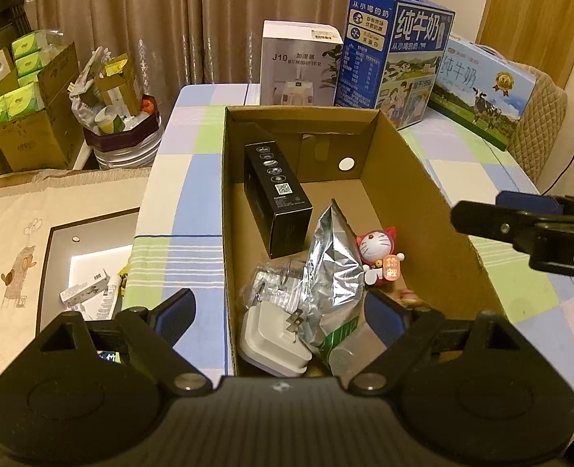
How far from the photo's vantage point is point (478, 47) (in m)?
0.538

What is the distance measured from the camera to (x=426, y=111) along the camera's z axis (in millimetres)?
678

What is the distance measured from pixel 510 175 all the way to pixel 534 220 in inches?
22.59

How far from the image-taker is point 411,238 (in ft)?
1.128

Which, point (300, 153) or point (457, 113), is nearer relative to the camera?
point (300, 153)

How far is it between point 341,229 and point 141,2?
4.881ft

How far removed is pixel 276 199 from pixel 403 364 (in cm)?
27.1

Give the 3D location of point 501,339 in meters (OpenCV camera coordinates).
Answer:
(0.065, 0.033, 0.072)

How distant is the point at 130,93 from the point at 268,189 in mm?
870

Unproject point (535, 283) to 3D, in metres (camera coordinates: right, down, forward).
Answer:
(0.403, 0.087, 0.373)

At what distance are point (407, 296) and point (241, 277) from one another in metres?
0.197

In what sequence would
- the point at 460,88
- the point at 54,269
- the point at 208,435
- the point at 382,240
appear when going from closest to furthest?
the point at 208,435, the point at 382,240, the point at 54,269, the point at 460,88

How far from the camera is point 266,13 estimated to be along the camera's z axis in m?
1.202

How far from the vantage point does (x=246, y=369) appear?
25.8cm

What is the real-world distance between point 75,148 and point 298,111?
1008mm

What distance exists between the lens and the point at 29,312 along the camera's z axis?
0.529 metres

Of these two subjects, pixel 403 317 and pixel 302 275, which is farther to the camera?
pixel 302 275

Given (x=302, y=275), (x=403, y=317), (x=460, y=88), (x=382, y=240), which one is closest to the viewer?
(x=403, y=317)

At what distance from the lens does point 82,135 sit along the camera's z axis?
3.263 ft

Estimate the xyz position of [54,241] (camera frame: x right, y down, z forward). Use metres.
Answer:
(-0.528, 0.025, 0.554)

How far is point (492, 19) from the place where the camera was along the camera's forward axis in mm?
536

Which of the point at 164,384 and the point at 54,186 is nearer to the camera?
the point at 164,384

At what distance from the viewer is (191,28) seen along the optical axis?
3.845 feet
